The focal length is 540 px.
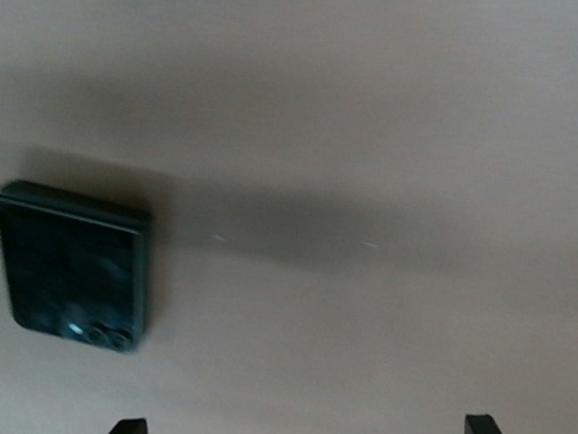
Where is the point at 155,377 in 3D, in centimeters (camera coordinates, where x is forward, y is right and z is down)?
(31.8, -7.7, 9.4)

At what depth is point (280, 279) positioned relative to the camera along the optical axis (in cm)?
26.8

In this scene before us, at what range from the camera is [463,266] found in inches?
9.55

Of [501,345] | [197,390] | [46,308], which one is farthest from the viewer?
[197,390]

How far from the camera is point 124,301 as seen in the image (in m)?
0.274

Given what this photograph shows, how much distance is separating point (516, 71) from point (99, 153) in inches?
7.33

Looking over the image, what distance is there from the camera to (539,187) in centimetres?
21.8

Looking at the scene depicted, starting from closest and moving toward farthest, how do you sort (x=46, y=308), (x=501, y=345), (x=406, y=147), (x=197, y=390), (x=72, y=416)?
(x=406, y=147) < (x=501, y=345) < (x=46, y=308) < (x=197, y=390) < (x=72, y=416)

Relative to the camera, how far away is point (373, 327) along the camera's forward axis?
0.882 ft

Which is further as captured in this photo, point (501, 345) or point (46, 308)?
point (46, 308)

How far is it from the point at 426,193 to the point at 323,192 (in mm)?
46

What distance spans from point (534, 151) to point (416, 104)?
52mm

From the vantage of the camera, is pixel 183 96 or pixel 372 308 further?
pixel 372 308

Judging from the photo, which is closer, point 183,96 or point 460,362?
point 183,96

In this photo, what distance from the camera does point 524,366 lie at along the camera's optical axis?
259 mm

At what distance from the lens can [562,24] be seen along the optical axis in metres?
0.190

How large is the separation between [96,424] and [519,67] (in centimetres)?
31.9

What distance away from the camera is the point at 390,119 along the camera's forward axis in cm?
22.1

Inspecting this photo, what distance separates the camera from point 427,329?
0.262 m

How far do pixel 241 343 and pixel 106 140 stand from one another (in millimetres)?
124

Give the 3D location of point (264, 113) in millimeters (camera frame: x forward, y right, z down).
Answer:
(231, -10, -44)

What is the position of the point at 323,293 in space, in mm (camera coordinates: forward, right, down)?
(266, 17, 38)

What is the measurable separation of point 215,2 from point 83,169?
4.08 inches
